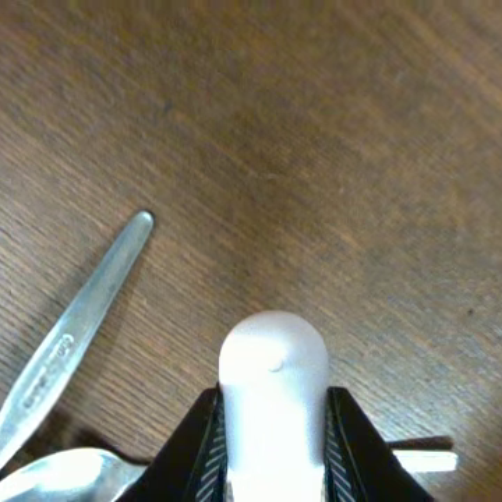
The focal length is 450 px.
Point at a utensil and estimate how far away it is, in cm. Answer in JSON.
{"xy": [78, 474], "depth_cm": 13.6}
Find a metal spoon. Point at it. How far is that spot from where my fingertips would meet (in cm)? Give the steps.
Where the fingertips would meet: pixel (275, 412), depth ≈ 9.5 cm
Metal spoon: pixel (42, 382), depth ≈ 12.3 cm
Forward = object depth - fingertip depth = 12.3 - 9.5 = 2.8 cm
Right of the fingertips ≈ -6.4 cm
Down from the fingertips ≈ 0.2 cm
Total distance = √(forward² + right² + down²) = √(2.8² + (-6.4)² + 0.2²) = 7.0 cm
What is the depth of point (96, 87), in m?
0.12
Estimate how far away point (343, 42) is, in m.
0.11
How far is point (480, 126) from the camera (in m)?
0.12
